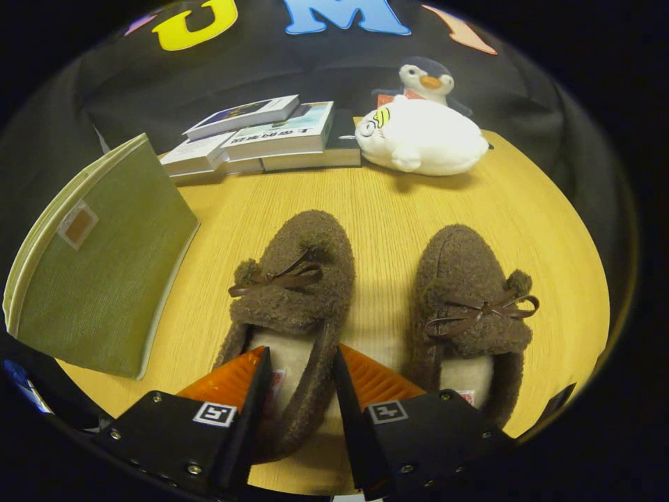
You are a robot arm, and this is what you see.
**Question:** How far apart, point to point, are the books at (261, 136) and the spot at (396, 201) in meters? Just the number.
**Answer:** 0.234

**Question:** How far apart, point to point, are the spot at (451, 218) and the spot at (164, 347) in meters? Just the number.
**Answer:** 0.375

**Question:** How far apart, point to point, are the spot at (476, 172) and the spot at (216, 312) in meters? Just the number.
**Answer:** 0.432

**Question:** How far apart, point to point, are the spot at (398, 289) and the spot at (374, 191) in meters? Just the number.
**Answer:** 0.157

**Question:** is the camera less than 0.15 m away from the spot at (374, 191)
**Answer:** no

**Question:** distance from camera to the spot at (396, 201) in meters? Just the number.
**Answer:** 0.277

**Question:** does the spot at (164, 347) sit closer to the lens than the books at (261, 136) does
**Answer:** yes

